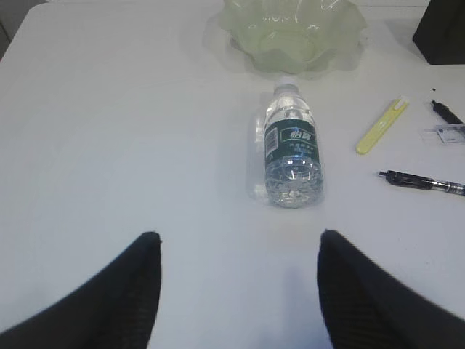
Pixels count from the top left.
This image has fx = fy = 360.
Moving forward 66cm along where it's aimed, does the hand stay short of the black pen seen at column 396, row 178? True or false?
false
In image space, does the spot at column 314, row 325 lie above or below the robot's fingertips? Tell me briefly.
The spot at column 314, row 325 appears below the robot's fingertips in the shot.
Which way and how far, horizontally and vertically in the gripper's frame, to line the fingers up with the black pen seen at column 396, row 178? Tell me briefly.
It's 7.3in to the right and 3.7in down.
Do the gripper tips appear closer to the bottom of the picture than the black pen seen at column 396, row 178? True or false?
True.
